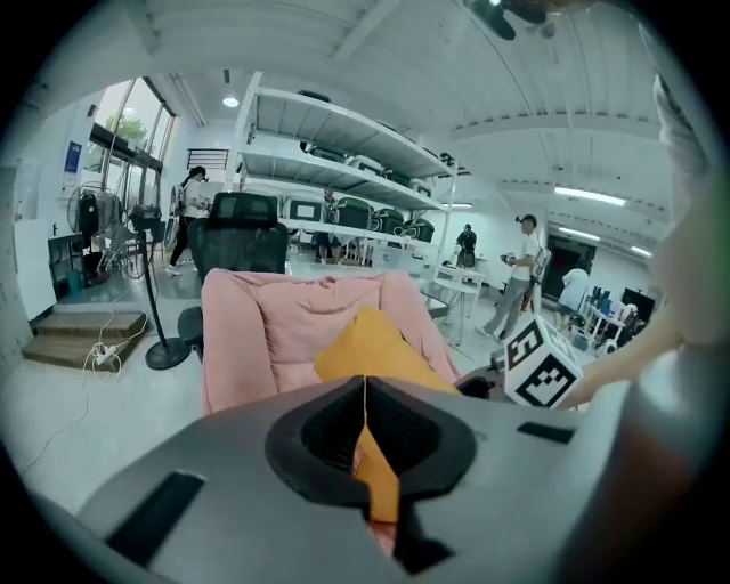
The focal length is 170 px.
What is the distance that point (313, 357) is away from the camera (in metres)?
0.441

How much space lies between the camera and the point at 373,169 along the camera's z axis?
1375 mm

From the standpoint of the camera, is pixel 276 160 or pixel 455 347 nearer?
pixel 276 160

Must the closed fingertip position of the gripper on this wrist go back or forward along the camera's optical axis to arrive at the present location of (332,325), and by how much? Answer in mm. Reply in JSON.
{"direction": "forward", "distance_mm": 354}

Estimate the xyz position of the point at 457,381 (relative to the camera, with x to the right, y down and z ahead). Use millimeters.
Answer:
(159, 157, 254)

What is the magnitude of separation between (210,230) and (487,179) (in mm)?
4631

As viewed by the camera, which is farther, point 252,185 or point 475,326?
point 475,326

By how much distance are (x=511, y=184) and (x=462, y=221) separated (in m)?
2.027

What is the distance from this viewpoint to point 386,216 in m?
1.509

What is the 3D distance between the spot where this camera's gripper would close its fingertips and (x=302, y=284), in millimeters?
396

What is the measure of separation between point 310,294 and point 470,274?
2.491 m

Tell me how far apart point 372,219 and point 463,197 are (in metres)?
4.945

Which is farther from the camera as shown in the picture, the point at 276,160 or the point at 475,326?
the point at 475,326

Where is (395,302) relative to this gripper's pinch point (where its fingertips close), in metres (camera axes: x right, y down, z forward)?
(0.097, -0.010, 0.481)

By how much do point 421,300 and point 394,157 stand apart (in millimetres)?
1703

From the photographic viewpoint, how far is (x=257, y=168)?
1064 mm

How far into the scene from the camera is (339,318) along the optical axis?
0.478 metres

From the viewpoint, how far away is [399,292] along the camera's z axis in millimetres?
607

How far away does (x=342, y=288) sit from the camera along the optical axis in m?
0.511

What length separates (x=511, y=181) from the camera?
283.7 centimetres

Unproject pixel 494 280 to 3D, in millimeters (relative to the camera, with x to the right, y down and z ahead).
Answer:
(3704, -298, 4251)

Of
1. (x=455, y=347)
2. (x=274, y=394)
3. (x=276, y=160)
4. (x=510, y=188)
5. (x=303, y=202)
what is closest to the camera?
(x=274, y=394)

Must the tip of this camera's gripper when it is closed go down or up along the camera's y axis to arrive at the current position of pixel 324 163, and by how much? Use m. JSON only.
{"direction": "up", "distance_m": 0.900}

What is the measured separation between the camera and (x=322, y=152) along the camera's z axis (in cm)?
111.4

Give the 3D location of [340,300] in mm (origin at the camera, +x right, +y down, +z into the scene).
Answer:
(-69, 29, 486)

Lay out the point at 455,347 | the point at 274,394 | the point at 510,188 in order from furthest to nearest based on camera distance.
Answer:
the point at 510,188 → the point at 455,347 → the point at 274,394

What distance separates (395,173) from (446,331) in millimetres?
1986
